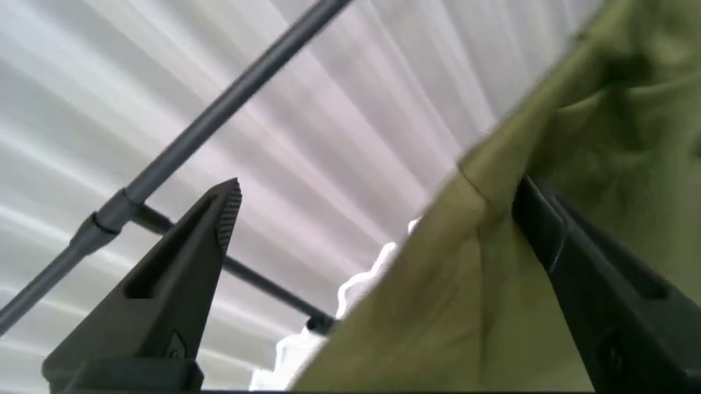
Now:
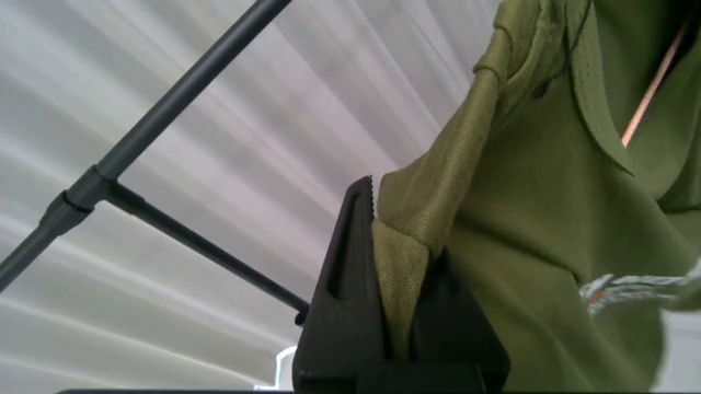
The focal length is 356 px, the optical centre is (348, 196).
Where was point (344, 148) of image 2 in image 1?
[350, 142]
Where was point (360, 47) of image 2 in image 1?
[371, 43]
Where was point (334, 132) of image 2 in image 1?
[341, 127]
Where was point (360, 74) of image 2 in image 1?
[369, 70]
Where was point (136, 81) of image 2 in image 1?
[145, 75]
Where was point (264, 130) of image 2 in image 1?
[271, 125]
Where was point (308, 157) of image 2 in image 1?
[314, 151]
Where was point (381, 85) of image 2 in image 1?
[389, 81]
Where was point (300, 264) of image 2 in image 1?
[302, 254]
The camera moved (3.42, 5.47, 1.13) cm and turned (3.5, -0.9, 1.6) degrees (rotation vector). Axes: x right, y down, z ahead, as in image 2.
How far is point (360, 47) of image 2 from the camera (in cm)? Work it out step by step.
Match in image 1: (371, 43)
Lens distortion: small
With the camera's turn undone = (371, 43) rotated by (-3.5, 0.9, -1.6) degrees = (372, 67)
Parallax in y = 67 - 47 = 20 px
Pixels from centre = 67 - 196 = -129 px
Depth = (focal length × move down - pixels from centre × move ahead) / parallax = (356 × 5.47 - (-129) × 1.13) / 20 = (1947.32 - (-145.77)) / 20 = 2093.09 / 20 = 104.7 cm
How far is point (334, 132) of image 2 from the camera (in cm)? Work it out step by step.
Match in image 1: (341, 127)
Lens distortion: small
With the camera's turn undone = (341, 127) rotated by (-3.5, 0.9, -1.6) degrees = (345, 149)
Parallax in y = 149 - 132 = 17 px
Pixels from centre = 149 - 196 = -47 px
Depth = (focal length × move down - pixels from centre × move ahead) / parallax = (356 × 5.47 - (-47) × 1.13) / 17 = (1947.32 - (-53.11)) / 17 = 2000.43 / 17 = 117.7 cm
